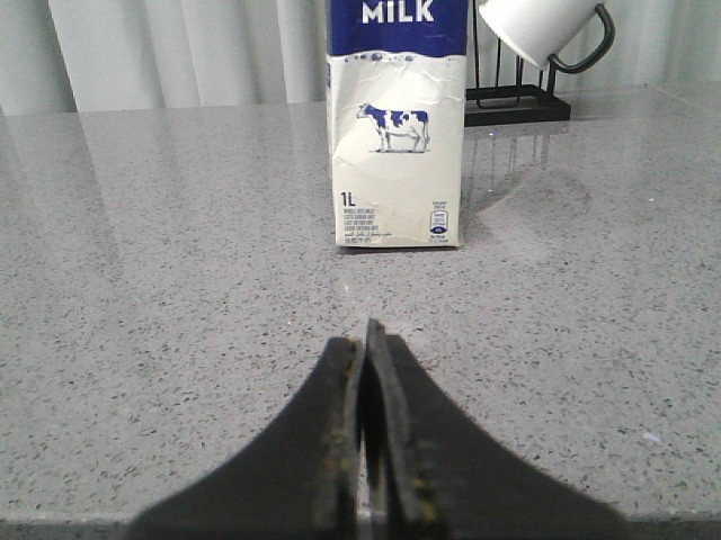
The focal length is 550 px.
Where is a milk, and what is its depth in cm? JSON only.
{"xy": [397, 51], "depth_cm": 28.0}
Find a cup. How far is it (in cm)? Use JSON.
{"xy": [536, 28], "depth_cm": 51.4}
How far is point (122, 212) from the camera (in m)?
0.418
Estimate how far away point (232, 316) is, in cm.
27.8
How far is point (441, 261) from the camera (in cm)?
31.8
